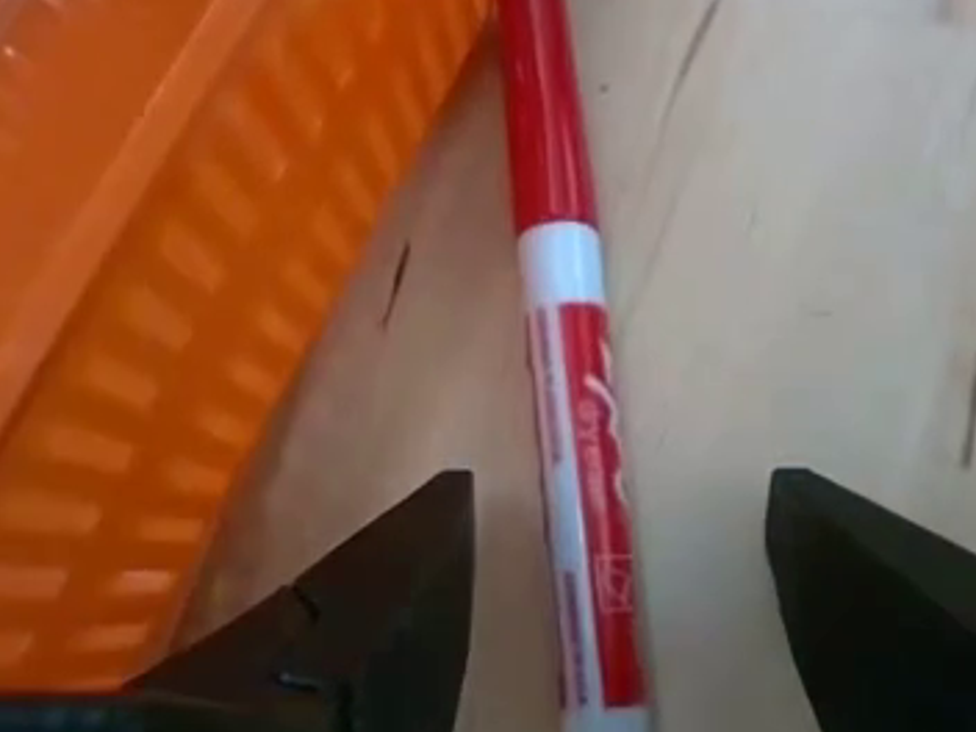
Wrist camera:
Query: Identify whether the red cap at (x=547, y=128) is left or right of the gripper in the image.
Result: Easy: left.
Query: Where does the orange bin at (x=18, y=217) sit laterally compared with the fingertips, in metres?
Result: 0.091 metres to the left, approximately.
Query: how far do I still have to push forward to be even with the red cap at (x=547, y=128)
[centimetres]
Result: Approx. 1.8 centimetres.
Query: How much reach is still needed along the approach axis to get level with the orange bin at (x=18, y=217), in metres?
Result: Approximately 0.039 metres.
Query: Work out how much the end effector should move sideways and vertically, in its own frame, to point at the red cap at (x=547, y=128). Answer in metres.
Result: Move 0.010 metres to the left and 0.044 metres up.
